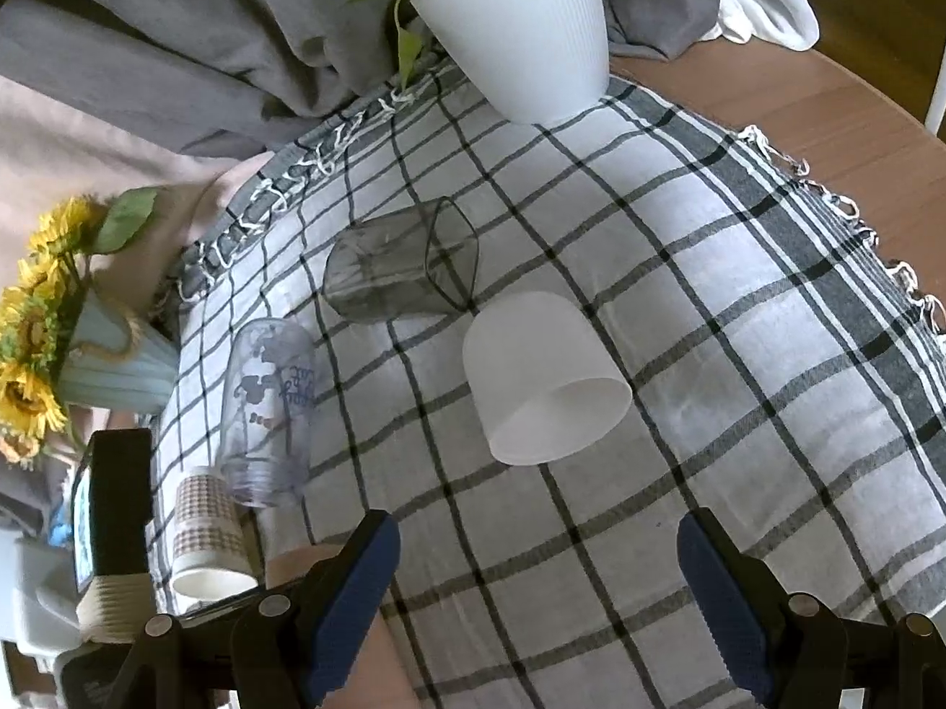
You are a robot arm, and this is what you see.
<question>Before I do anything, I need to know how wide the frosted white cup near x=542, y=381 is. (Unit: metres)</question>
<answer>Around 0.063 m, I'd say.</answer>
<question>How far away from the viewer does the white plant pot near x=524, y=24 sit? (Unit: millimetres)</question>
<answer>That's 226 mm.</answer>
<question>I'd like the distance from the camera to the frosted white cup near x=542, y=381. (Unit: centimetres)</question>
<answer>Roughly 17.7 cm from the viewpoint.</answer>
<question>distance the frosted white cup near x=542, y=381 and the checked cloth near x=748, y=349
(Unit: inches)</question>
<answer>They're about 4.6 in apart.</answer>
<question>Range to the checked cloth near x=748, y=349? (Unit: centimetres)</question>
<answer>I'd say 21.5 cm.</answer>
